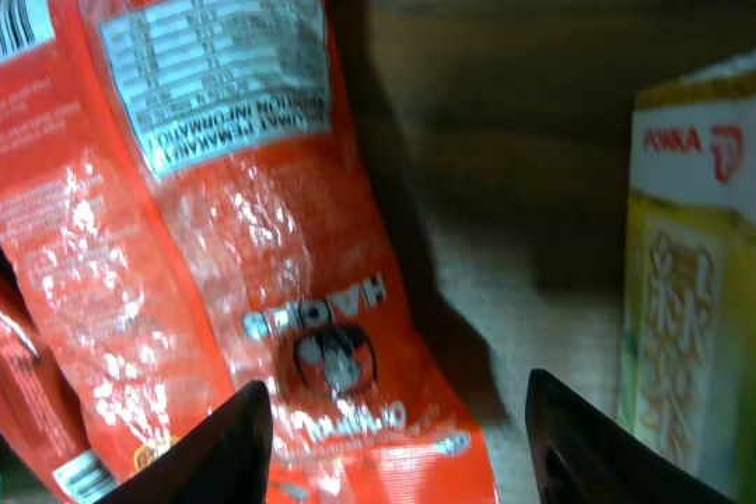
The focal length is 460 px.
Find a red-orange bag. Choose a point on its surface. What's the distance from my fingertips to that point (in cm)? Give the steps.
Where the fingertips would meet: at (386, 416), depth ≈ 9.5 cm
Red-orange bag: at (150, 130), depth ≈ 9.3 cm
Ahead = object depth - fingertip depth = 9.3 - 9.5 = -0.2 cm
Right of the fingertips ≈ -4.9 cm
Down from the fingertips ≈ -5.9 cm
Straight-line distance = √(ahead² + right² + down²) = √((-0.2)² + (-4.9)² + (-5.9)²) = 7.7 cm
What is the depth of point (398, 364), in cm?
10.3
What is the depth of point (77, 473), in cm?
14.1
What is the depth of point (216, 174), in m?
0.093
